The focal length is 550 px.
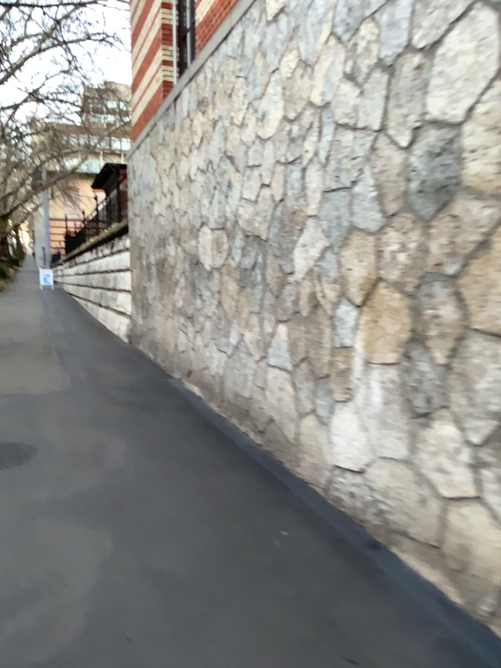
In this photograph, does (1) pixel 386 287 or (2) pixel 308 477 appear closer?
(1) pixel 386 287

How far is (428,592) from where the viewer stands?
8.34 ft

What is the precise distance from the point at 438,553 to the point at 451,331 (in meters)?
1.05

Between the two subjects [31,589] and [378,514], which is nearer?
[31,589]

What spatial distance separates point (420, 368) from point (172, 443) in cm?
268

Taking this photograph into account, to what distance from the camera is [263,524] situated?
3266 mm

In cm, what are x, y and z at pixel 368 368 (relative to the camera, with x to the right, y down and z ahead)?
(68, 24, 314)

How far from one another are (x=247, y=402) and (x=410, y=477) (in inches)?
91.2

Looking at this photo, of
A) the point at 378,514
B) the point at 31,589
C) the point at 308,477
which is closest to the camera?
the point at 31,589

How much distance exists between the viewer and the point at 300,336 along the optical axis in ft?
12.9

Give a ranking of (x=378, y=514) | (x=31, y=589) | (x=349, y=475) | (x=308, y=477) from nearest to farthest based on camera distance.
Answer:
1. (x=31, y=589)
2. (x=378, y=514)
3. (x=349, y=475)
4. (x=308, y=477)

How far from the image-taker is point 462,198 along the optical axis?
2375mm

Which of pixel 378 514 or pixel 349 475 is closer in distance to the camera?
pixel 378 514

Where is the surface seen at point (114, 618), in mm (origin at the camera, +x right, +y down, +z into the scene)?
(-592, 1283, 2422)

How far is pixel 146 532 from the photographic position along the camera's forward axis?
3.20 metres

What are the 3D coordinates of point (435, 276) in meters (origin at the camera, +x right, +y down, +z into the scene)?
(0.86, -0.23, 2.54)

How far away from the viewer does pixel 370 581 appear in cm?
265

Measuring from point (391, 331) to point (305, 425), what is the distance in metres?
1.26

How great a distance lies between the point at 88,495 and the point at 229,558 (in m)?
1.29

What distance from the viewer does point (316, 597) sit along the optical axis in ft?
8.29

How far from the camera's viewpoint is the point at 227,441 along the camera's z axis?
4.84 meters

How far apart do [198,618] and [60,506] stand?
61.0 inches

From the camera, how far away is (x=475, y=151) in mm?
2301
